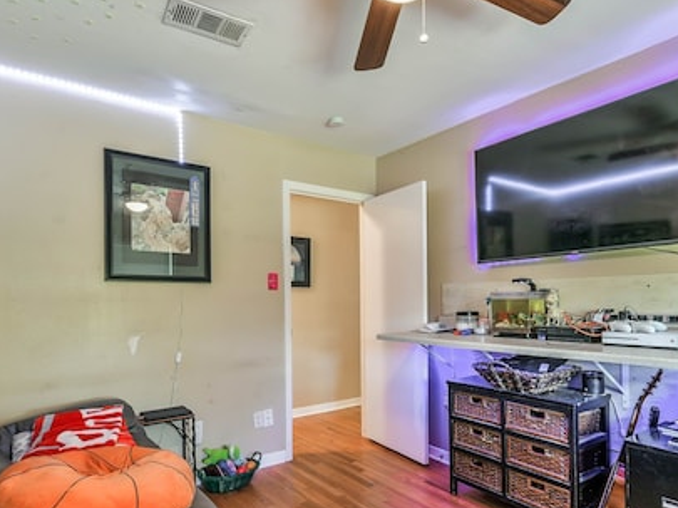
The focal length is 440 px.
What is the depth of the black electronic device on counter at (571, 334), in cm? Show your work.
Edge pixels: (534, 332), (601, 335)
Real span ~ 35.4 cm
Apparent span = sqrt((601 - 534)**2 + (335 - 332)**2) = 67 px
Distance = focal length * real span / apparent span = 440 * 35.4 / 67 = 232.5 cm
